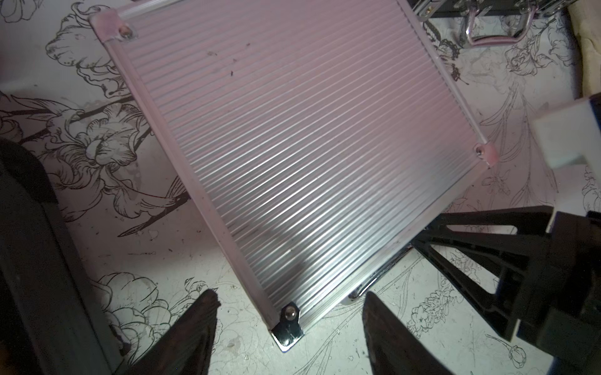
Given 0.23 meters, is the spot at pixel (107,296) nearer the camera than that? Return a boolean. true
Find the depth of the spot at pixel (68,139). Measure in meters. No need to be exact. 0.16 meters
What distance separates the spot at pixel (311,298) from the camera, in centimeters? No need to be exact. 11 centimeters
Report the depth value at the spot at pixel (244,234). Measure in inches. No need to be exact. 4 inches
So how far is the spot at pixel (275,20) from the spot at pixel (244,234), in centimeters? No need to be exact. 12 centimeters
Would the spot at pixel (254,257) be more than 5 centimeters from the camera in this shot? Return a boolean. true
